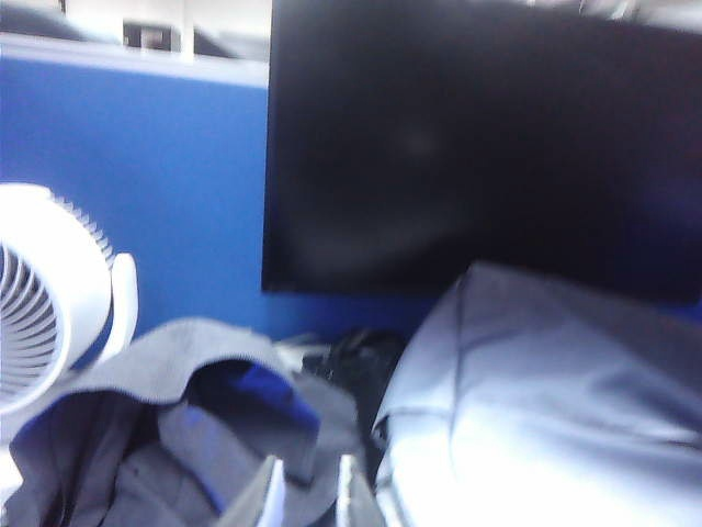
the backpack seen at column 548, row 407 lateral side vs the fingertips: Right.
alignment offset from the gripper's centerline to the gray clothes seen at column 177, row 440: Left 12.1 centimetres, down 19.8 centimetres.
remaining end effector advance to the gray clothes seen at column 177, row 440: 18.1 centimetres.
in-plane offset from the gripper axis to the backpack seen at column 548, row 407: Right 14.9 centimetres, down 19.7 centimetres.
